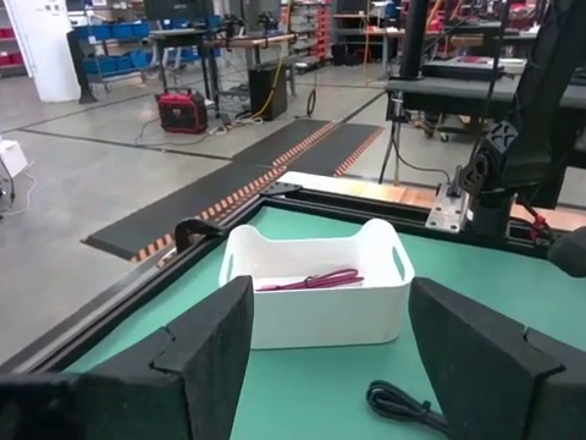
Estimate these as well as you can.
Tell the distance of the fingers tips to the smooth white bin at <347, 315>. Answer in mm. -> 295 millimeters
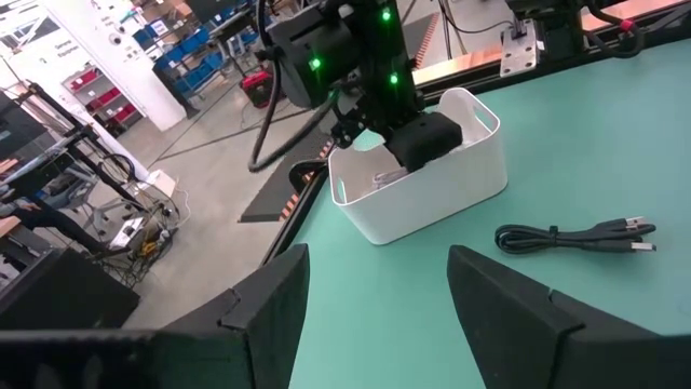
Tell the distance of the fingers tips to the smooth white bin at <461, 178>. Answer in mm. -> 284 millimeters
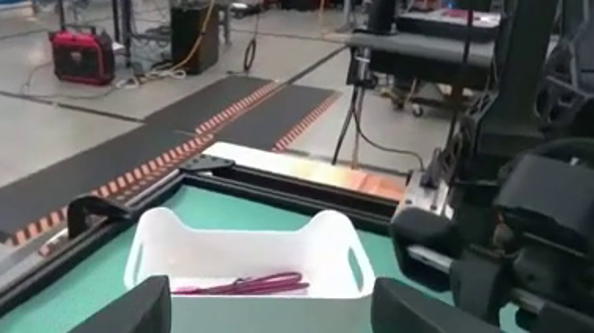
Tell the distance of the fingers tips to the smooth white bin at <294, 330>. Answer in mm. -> 293 millimeters
